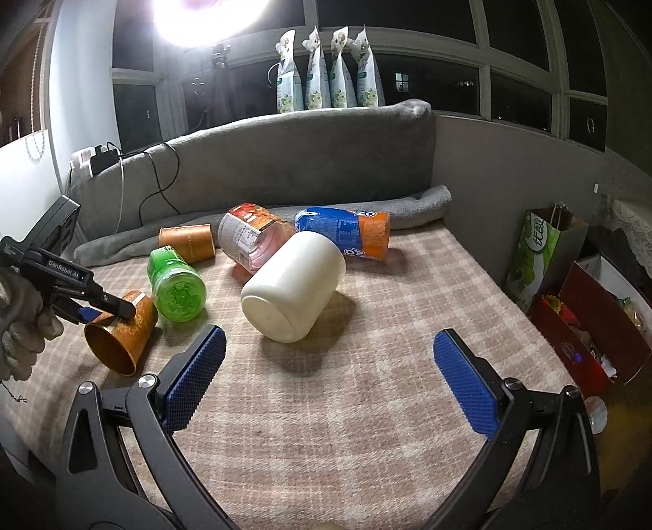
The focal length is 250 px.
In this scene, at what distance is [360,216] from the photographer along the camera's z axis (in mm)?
309

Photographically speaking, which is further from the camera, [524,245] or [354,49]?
[524,245]

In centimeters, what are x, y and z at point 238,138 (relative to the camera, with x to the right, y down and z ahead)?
(-14.8, -19.8, 36.5)

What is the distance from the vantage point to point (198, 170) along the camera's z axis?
384mm

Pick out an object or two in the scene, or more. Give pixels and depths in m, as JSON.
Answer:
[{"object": "white jar", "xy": [294, 292], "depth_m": 0.203}, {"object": "grey padded wall", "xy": [285, 163], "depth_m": 0.396}, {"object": "blue-and-orange bottle", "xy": [346, 235], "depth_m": 0.308}]

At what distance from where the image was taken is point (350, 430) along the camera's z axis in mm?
151

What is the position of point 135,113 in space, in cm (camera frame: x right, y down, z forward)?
(-83.4, -62.7, 70.3)

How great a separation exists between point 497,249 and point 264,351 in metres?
0.577

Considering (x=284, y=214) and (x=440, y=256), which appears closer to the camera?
(x=440, y=256)

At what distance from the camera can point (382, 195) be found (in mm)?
437

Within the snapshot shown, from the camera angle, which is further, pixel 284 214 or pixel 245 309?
pixel 284 214

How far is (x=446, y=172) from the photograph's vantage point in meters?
0.416

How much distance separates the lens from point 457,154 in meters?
0.397

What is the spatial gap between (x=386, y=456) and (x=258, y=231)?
0.809 ft

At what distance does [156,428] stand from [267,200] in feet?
1.369

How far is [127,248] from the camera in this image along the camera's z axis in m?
0.398

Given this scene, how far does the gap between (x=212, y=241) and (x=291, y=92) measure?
37.5 cm

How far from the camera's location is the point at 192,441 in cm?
13.9
